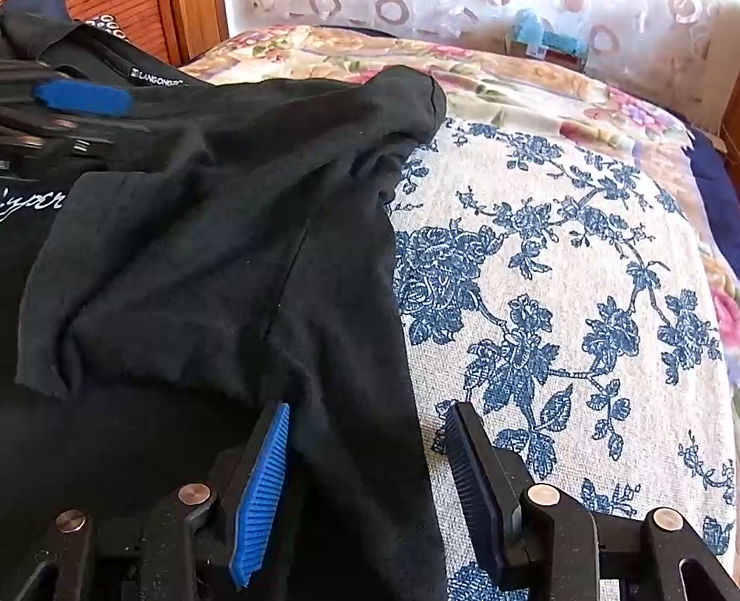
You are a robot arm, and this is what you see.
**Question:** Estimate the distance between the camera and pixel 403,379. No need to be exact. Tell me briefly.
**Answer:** Roughly 5 inches.

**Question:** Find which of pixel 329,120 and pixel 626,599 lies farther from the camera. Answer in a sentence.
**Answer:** Pixel 329,120 is farther.

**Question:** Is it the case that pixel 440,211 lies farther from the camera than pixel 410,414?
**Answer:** yes

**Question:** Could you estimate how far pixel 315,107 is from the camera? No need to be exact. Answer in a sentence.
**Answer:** It's roughly 8 inches from the lens.

